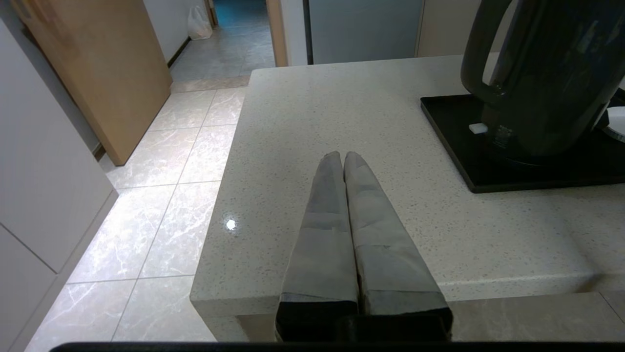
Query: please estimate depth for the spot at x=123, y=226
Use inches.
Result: 63.1 inches.
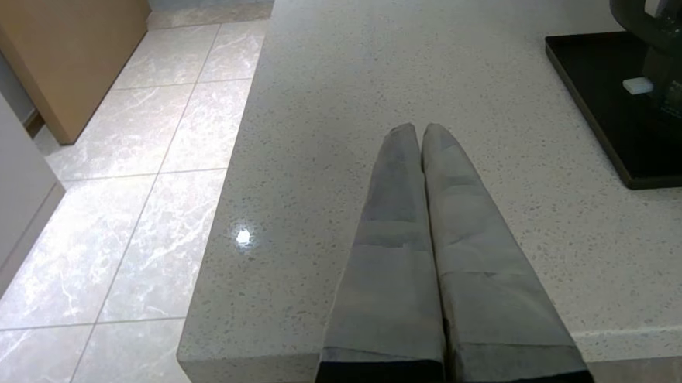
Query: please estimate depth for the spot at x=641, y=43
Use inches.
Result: 21.6 inches.
